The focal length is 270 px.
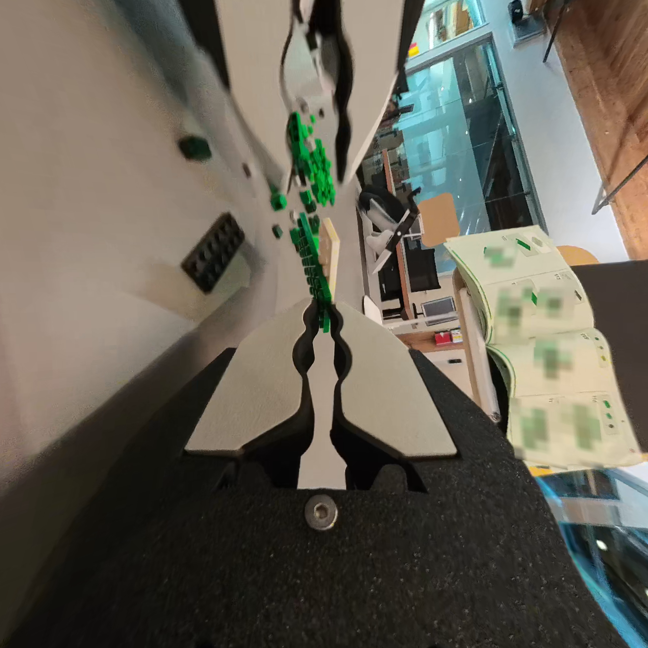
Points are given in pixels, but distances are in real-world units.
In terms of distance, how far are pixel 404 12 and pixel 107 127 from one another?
12.2cm

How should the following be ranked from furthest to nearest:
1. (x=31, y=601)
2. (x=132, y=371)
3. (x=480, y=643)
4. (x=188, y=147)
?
(x=188, y=147), (x=132, y=371), (x=31, y=601), (x=480, y=643)

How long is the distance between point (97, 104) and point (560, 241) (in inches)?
177.70

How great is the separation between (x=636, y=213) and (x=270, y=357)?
4791 mm

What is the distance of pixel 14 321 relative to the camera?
0.064 m

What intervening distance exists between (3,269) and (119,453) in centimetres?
5.6

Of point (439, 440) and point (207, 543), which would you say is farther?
point (439, 440)

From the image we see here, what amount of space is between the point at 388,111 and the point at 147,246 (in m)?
3.886

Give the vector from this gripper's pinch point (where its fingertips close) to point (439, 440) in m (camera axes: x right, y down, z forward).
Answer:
(0.028, 0.038, -0.077)

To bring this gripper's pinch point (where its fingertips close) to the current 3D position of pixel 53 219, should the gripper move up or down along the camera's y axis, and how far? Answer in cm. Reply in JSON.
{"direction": "up", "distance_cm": 1.9}

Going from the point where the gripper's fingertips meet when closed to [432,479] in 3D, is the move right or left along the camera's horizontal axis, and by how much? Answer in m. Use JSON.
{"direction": "right", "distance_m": 0.023}

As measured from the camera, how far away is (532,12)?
3931 mm

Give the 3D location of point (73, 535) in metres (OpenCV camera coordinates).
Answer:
(-0.063, 0.054, 0.069)

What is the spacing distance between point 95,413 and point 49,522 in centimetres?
2.5

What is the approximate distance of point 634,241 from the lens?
9.952ft

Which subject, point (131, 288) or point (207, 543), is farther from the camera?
point (131, 288)

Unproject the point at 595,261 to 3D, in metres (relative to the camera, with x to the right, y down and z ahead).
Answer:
(0.449, -0.104, 0.451)

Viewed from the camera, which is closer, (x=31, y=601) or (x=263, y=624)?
(x=263, y=624)

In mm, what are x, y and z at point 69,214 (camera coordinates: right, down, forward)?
(-73, -31, 78)

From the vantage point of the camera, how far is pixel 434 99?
4.447 metres

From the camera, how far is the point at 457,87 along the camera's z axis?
14.168 ft

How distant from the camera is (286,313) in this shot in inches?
4.46

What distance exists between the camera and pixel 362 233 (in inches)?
21.50

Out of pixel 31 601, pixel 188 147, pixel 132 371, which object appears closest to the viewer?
pixel 31 601

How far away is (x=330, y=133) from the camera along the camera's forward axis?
0.406 metres

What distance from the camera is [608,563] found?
382.5cm

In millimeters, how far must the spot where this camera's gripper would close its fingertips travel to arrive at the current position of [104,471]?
105
